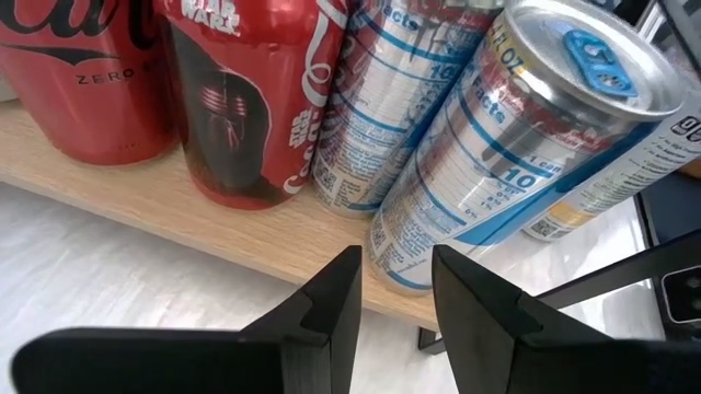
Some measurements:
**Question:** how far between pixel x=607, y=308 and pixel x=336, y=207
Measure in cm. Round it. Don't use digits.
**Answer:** Twenty-four centimetres

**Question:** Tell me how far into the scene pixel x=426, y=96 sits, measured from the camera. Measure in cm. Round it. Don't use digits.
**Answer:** Thirteen centimetres

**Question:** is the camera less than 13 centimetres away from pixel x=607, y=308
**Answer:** No

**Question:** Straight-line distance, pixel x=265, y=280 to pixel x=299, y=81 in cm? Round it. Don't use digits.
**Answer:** Fourteen centimetres

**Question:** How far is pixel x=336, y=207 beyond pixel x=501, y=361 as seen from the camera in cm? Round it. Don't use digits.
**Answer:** Thirteen centimetres

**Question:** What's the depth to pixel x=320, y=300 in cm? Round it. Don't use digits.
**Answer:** Seven centimetres

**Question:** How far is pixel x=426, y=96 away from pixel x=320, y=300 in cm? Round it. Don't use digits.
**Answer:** Nine centimetres

